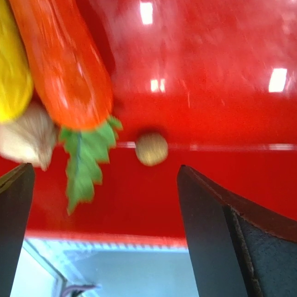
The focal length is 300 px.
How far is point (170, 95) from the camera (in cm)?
19.8
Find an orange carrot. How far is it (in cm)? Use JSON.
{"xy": [58, 49], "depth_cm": 14.4}
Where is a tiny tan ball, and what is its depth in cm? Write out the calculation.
Position in the image: (150, 148)
Edges: (148, 132), (155, 165)
Span in the image = sqrt((155 - 148)^2 + (165 - 132)^2) = 34 px
Actual span ≈ 2.5 cm
Depth = focal length * actual span / span in the image = 300 * 2.5 / 34 = 22.1 cm
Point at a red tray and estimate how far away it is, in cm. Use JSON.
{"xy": [258, 70], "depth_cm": 17.6}
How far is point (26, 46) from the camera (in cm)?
14.7
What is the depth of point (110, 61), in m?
0.18
